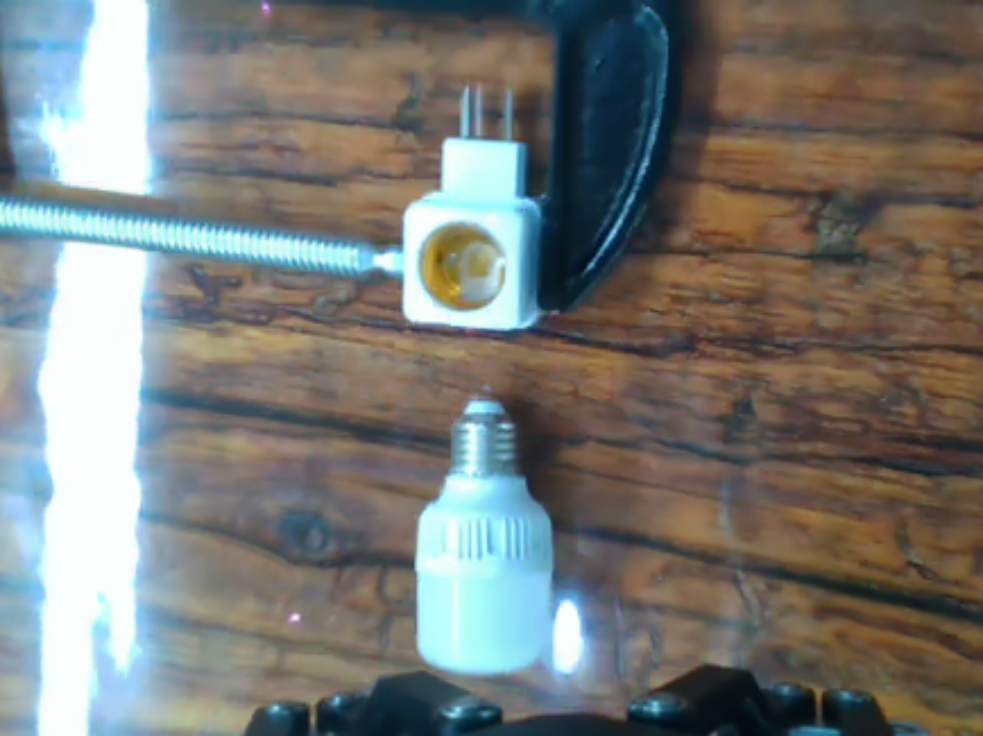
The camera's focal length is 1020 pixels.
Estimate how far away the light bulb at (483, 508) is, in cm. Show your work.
Real size ≈ 9.7 cm
Opposite edges: (483, 399), (483, 673)
Size in the image = 673 - 399 = 274 px
Distance = focal length · real size / size in the image = 1020 · 9.7 / 274 = 36.1 cm
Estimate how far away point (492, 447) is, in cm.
36.6
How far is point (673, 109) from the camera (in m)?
0.347
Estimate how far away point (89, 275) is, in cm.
39.6
